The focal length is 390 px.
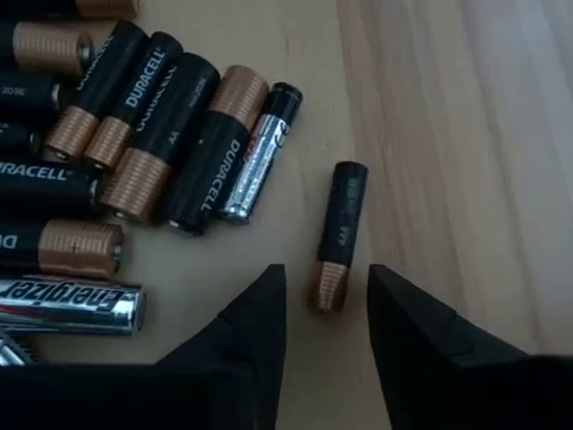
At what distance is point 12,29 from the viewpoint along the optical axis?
0.334 feet

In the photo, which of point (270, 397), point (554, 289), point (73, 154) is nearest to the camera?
point (270, 397)

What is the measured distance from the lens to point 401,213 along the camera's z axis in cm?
12.1

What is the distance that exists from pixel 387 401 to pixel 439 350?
3.3cm

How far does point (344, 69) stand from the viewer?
0.129m

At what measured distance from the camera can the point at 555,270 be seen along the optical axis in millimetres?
125

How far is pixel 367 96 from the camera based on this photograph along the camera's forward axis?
5.04 inches

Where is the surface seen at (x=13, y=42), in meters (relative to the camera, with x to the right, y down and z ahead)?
(-0.072, -0.046, 0.101)

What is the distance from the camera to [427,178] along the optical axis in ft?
0.410

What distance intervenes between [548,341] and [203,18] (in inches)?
5.83

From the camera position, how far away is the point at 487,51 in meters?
0.140

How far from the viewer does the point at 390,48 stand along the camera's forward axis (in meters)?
0.134

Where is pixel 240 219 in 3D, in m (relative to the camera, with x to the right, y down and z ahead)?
(-0.012, 0.001, 0.105)

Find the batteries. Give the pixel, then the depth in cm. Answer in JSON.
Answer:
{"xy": [65, 157], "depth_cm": 10.4}

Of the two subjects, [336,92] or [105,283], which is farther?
[336,92]

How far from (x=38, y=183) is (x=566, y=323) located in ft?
0.515

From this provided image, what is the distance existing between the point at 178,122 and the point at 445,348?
0.271ft
